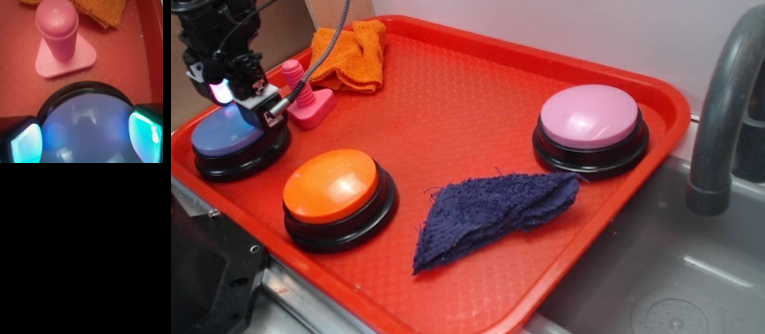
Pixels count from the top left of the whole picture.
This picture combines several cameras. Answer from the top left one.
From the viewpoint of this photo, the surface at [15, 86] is 9.5 cm away.
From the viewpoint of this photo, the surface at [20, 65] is 9.5 cm away.
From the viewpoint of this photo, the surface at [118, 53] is 10.4 cm away.
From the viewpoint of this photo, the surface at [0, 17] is 9.2 cm away.
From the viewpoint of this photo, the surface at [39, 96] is 9.7 cm away.
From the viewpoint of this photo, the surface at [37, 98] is 9.7 cm away.
